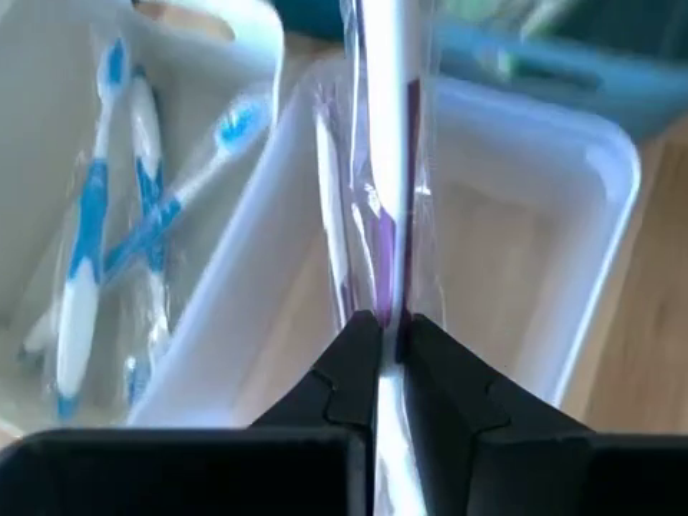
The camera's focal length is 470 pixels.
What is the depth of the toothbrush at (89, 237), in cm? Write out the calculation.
True span ≈ 17.4 cm
Edge pixels: (62, 419), (119, 39)
Apparent span = √((119 − 62)² + (419 − 39)²) = 384 px
Distance = focal length × true span ÷ apparent span = 470 × 17.4 ÷ 384 = 21.3 cm
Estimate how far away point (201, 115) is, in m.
0.250
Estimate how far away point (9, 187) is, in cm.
22.8
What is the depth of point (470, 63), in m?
0.172
